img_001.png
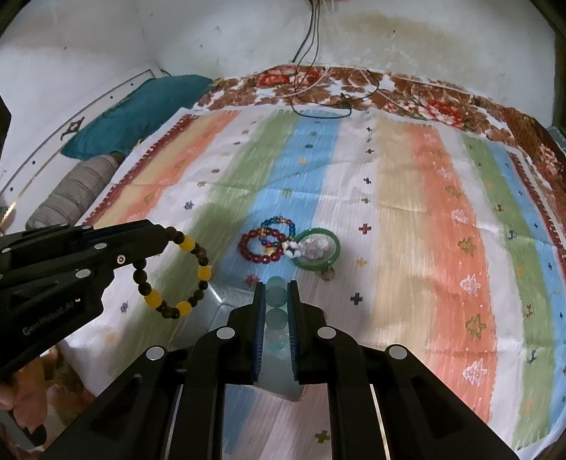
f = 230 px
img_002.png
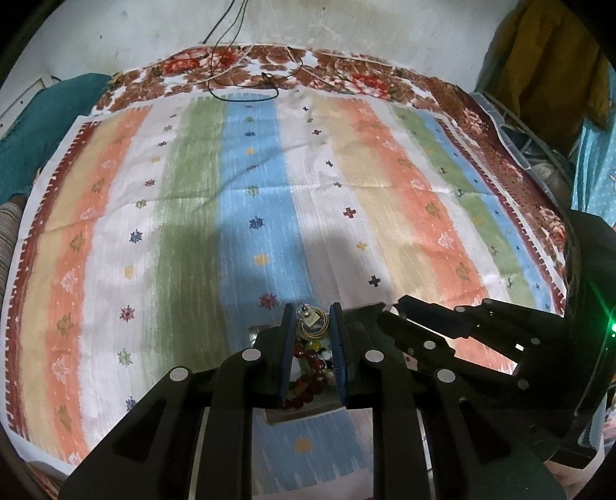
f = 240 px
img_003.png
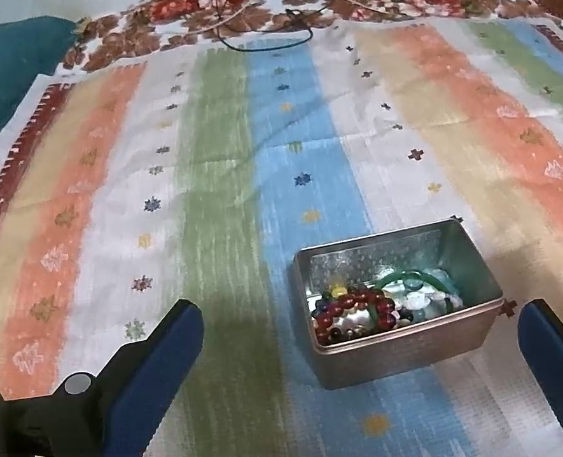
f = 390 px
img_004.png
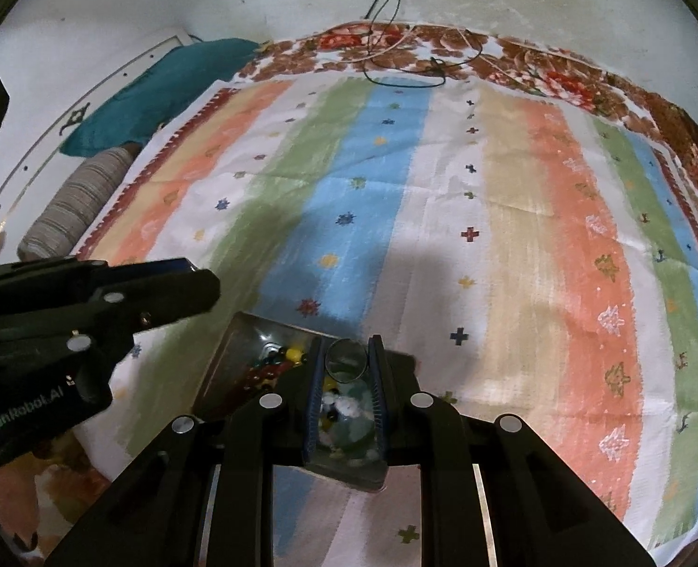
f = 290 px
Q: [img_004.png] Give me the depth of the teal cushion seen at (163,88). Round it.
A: 0.55 m
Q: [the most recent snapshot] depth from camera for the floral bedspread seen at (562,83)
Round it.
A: 0.45 m
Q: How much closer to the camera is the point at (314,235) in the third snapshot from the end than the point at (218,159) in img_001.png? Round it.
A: 0.19 m
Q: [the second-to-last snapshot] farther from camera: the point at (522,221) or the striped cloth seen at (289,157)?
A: the striped cloth seen at (289,157)
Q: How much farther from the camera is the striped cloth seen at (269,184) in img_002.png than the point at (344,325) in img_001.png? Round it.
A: 0.11 m
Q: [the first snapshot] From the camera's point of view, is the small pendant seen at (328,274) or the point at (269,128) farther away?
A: the point at (269,128)
